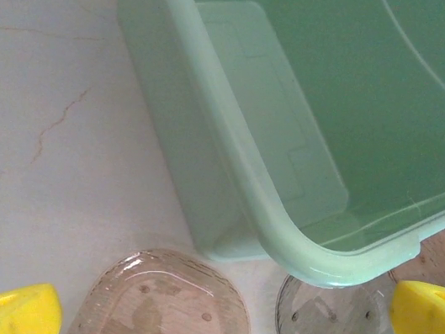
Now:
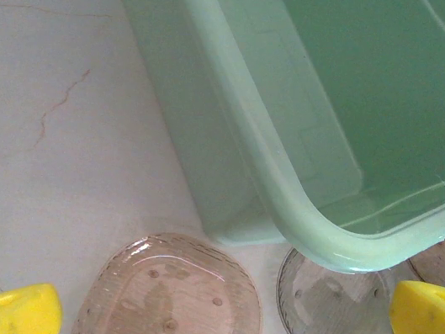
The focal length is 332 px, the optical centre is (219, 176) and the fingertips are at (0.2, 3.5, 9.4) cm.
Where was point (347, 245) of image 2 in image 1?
[326, 261]
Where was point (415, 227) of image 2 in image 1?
[388, 245]
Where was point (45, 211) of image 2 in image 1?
[40, 226]
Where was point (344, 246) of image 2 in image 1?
[323, 262]
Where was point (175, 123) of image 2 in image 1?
[168, 142]
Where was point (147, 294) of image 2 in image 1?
[138, 309]
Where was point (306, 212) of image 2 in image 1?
[288, 231]
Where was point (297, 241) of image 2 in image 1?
[279, 258]
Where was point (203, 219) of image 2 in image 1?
[194, 235]
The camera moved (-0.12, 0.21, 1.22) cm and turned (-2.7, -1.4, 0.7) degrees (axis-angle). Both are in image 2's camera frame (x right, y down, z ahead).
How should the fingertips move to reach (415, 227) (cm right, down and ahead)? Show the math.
Match in image 1: (388, 245)
Lens distortion: small, but the parallax is too slight for a reliable depth
Depth by eye ≈ 14.4 cm
Right of the camera = (x - centre x) * depth / focal length = (415 - 219) * 14.4 / 332 = 8.5 cm
Down from the camera = (y - centre y) * depth / focal length = (227 - 176) * 14.4 / 332 = 2.2 cm
From the fingertips = (right, down, depth) - fingertips = (8.5, 2.2, 14.4) - (0.2, 3.5, 9.4) = (8.3, -1.3, 5.0) cm
Between the fingers? no
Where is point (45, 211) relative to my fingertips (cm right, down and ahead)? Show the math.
Match in image 1: (40, 226)
Lens distortion: small
With the camera's turn undone = (40, 226) rotated by (2.7, 1.4, -0.7) degrees = (52, 212)
Parallax in x = 52 - 45 = 7 px, too small to triangulate
Depth by eye ≈ 27.3 cm
Right of the camera = (x - centre x) * depth / focal length = (45 - 219) * 27.3 / 332 = -14.3 cm
Down from the camera = (y - centre y) * depth / focal length = (211 - 176) * 27.3 / 332 = 2.9 cm
From the fingertips = (right, down, depth) - fingertips = (-14.3, 2.9, 27.3) - (0.2, 3.5, 9.4) = (-14.5, -0.6, 17.9) cm
Between the fingers? no
